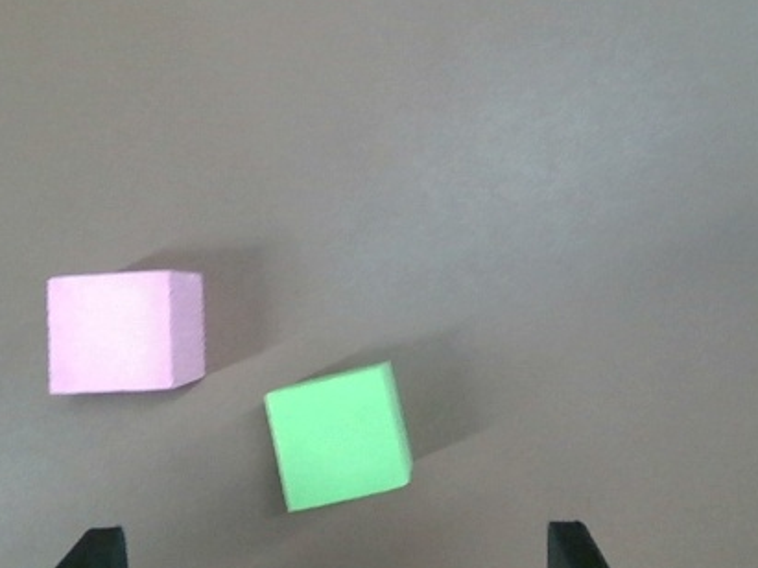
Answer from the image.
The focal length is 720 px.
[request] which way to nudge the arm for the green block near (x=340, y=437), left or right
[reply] Left, I think.
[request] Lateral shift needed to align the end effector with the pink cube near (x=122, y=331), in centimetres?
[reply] Roughly 11.9 cm to the left.
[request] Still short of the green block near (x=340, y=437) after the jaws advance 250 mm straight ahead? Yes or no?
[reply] no
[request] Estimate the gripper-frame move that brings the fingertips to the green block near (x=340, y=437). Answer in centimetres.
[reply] Move the gripper 1.1 cm to the left, 4.1 cm down and 18.1 cm forward.
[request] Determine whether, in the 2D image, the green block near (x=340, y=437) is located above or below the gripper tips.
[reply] In the 2D image, the green block near (x=340, y=437) is above the gripper tips.
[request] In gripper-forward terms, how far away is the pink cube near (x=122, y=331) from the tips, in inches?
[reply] Approx. 7.7 in.
